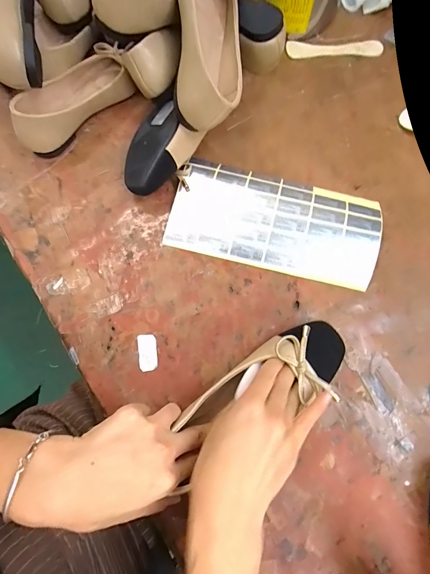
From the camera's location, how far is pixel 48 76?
405 mm

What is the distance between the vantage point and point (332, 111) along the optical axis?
17.36 inches

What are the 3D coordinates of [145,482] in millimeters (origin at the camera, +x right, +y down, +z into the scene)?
(-53, 149, 236)

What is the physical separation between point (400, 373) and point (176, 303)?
0.264 m

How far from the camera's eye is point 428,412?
32.9 centimetres

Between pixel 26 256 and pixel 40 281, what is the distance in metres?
0.038

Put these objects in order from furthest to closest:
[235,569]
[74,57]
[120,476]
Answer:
[74,57] → [120,476] → [235,569]

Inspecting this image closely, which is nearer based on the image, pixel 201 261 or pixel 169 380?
pixel 169 380

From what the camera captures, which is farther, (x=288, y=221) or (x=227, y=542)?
(x=288, y=221)

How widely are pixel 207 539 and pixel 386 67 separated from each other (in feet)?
2.023

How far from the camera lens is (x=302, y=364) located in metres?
0.294

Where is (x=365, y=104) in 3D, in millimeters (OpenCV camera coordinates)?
(215, -261, 441)

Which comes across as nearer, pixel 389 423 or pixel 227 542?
pixel 227 542

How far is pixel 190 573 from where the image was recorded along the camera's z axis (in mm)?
204

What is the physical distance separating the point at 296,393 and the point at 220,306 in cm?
12.6

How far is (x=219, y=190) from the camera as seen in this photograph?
0.392 m

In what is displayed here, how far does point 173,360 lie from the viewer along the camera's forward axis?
349 millimetres

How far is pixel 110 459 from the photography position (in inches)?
9.14

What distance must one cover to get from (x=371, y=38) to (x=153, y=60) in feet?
1.139

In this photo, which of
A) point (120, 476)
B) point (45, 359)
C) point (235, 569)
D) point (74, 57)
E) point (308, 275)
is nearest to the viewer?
point (235, 569)

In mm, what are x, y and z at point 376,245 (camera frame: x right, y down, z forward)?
(188, -48, 360)

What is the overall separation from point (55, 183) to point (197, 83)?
224 mm

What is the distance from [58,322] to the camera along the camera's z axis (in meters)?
0.360
